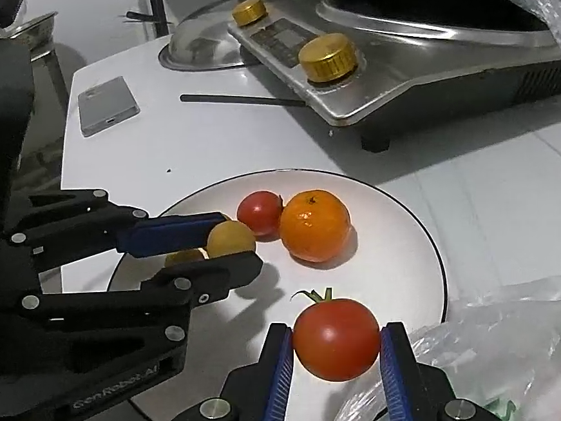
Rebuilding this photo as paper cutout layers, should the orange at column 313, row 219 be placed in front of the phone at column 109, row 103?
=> yes
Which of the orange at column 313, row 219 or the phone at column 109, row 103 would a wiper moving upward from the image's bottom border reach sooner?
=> the orange
